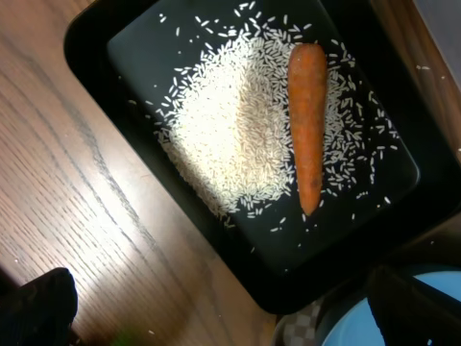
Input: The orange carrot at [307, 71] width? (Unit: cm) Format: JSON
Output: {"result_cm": 2.4}
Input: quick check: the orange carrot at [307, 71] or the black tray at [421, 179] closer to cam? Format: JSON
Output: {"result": "orange carrot"}
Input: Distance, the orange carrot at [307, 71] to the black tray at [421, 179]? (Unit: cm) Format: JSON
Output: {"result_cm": 14.4}
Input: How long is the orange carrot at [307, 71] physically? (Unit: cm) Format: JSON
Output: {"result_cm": 13.5}
